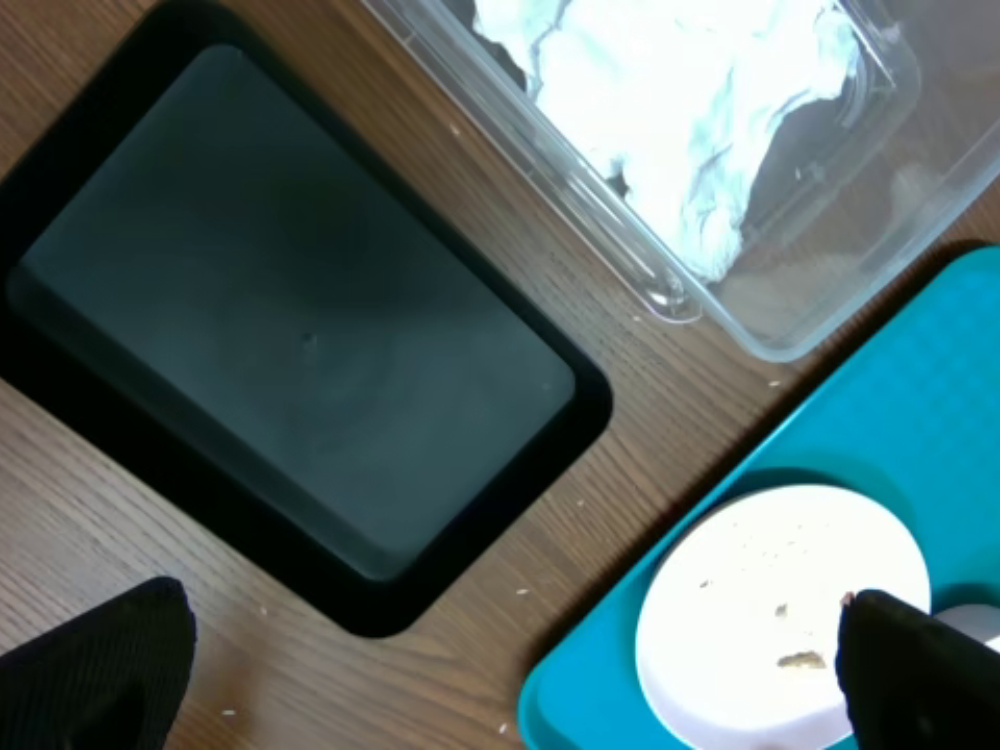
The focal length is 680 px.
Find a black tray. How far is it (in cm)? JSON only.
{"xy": [205, 280], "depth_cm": 33.3}
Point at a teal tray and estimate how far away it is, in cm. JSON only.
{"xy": [982, 423], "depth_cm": 41.5}
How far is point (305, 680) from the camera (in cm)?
39.1
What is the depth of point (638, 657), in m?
0.403
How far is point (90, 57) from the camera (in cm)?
30.3
